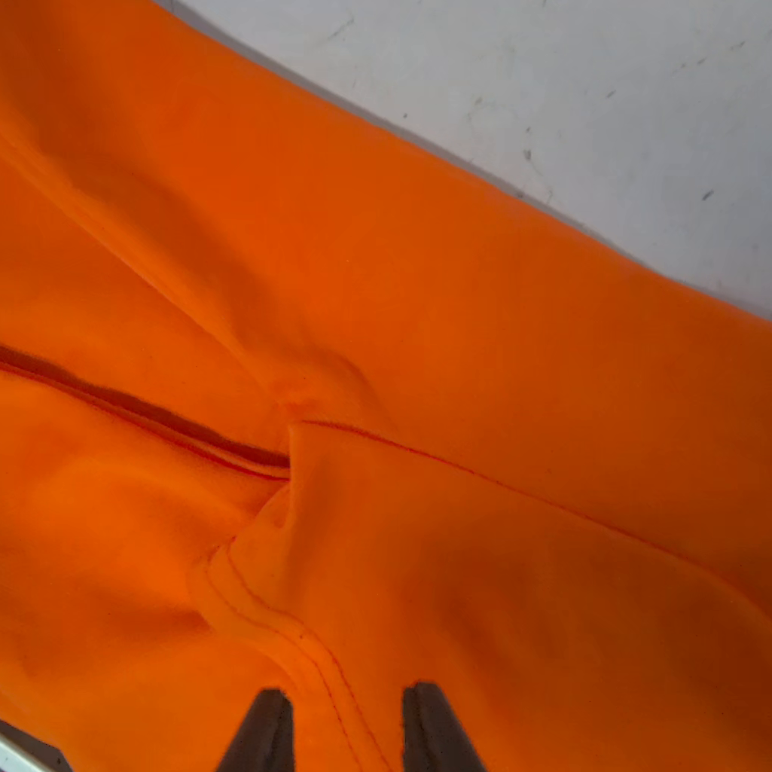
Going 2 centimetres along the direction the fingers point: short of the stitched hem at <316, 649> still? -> yes
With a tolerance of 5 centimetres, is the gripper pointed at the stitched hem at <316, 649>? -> yes
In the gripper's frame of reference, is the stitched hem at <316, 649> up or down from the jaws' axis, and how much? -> down 3.0 centimetres
